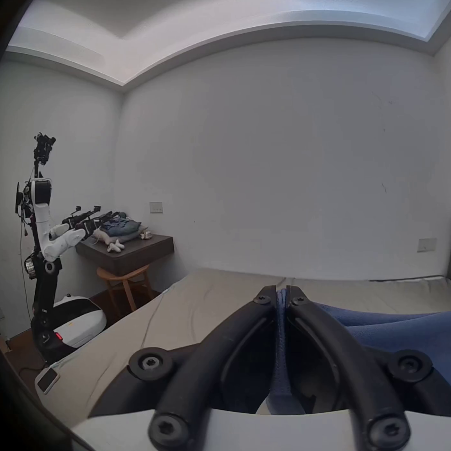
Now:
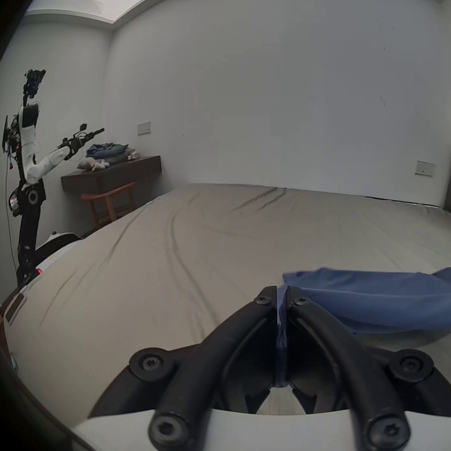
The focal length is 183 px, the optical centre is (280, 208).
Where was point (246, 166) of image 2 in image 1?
[255, 257]
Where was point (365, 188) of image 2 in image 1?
[370, 272]
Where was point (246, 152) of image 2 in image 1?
[255, 244]
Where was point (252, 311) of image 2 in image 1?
on the gripper
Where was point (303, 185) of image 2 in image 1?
[310, 274]
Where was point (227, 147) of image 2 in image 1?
[237, 238]
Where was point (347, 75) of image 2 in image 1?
[351, 164]
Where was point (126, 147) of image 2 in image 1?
[139, 225]
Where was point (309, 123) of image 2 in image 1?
[315, 217]
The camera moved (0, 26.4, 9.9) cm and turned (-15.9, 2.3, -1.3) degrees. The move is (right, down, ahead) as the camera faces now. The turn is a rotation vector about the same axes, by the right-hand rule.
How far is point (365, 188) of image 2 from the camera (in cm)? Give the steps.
Match in image 1: (370, 272)
Lens distortion: too large to triangulate
Depth by eye ≈ 112.5 cm
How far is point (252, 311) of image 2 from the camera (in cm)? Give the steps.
Match in image 1: it moves with the camera, so can't triangulate
Depth by eye ≈ 8.0 cm
